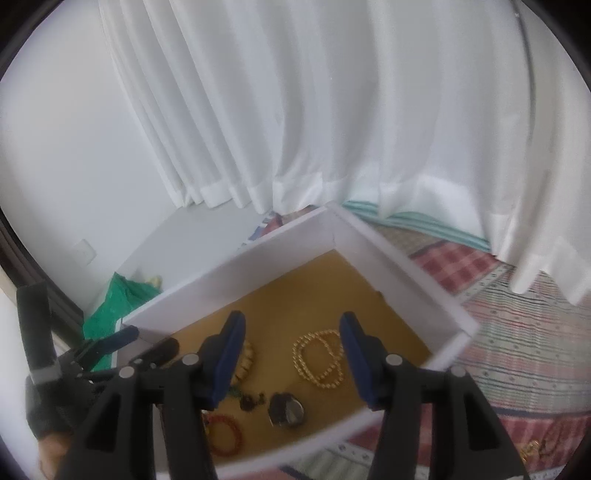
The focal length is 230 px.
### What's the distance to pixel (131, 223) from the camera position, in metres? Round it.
0.76 m.

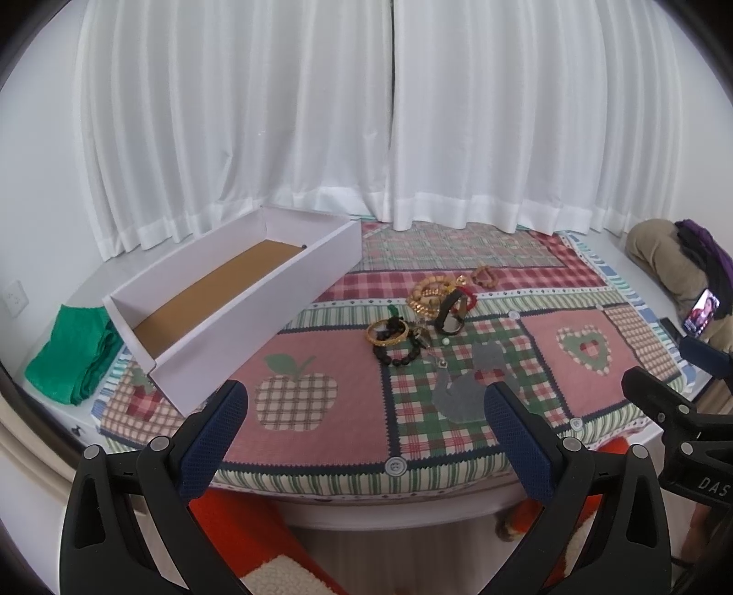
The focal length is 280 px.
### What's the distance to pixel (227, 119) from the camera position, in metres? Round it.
0.61 m.

